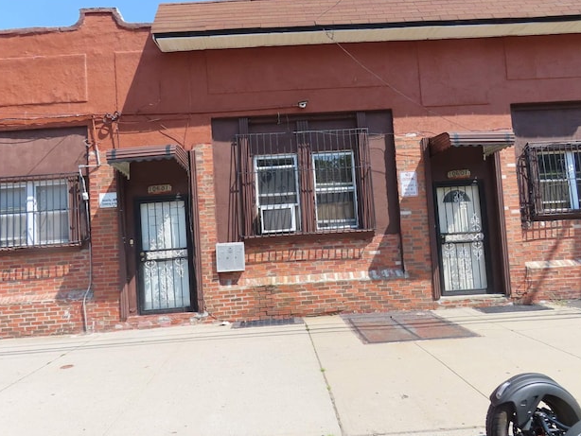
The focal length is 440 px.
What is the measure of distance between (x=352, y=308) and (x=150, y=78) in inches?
217

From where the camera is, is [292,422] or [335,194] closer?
[292,422]

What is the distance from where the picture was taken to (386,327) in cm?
666

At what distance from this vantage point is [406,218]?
786 centimetres

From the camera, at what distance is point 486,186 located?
26.9 ft

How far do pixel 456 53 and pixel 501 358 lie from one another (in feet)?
18.8

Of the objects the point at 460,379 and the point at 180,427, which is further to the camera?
the point at 460,379

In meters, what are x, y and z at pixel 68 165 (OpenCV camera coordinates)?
(-4.01, -0.94, 7.87)

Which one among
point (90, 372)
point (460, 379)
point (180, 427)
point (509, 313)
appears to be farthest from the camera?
point (509, 313)

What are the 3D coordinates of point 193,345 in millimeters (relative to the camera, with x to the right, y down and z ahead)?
(-1381, 1820, 6205)

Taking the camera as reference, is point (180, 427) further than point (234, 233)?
No

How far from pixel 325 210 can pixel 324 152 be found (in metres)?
1.07

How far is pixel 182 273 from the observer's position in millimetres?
7926

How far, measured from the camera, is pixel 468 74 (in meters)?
8.13

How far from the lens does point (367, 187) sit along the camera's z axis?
790 cm

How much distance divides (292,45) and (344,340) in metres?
5.28

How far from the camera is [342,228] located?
26.1 feet

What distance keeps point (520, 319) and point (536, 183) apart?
2.74 metres

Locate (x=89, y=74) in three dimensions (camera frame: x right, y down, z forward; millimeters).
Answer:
(-3663, -2621, 7922)

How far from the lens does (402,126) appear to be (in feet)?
26.3

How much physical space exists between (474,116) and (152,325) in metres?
6.94

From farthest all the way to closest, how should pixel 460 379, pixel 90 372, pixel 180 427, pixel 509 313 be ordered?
pixel 509 313 → pixel 90 372 → pixel 460 379 → pixel 180 427

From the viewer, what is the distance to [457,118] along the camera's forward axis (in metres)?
8.08
